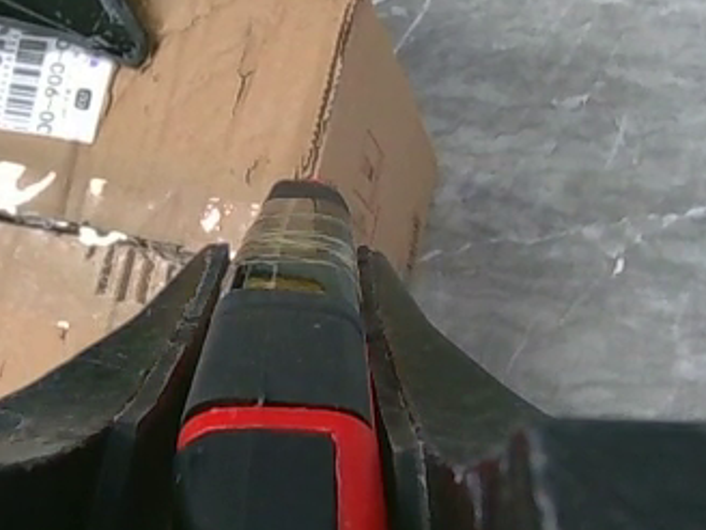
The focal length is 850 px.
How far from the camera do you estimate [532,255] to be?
0.409 meters

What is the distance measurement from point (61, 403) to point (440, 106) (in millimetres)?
371

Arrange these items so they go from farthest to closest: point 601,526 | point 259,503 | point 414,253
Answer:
point 414,253 > point 259,503 > point 601,526

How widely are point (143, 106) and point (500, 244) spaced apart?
0.211 meters

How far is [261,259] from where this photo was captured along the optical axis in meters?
0.115

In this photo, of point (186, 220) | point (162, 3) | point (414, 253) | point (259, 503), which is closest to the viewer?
point (259, 503)

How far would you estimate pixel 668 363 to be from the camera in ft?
1.270

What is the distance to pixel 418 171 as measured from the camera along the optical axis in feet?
1.195

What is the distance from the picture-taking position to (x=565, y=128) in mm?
417

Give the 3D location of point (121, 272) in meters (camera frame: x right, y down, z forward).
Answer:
(-0.067, 0.002, 0.244)

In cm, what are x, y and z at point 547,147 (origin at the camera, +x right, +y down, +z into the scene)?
(9.6, -5.8, 41.7)

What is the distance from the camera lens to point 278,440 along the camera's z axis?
0.078 m

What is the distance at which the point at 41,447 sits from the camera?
6.7cm

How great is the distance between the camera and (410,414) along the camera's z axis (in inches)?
3.25

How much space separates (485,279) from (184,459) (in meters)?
0.344

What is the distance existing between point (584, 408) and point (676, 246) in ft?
0.280

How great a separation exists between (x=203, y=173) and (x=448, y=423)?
0.180m

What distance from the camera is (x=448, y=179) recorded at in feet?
1.394

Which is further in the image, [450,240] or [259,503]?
[450,240]

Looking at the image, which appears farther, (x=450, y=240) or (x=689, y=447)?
(x=450, y=240)

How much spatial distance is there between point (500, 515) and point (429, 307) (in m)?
0.371

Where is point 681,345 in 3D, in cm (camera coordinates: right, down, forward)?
(14.6, 3.5, 38.7)
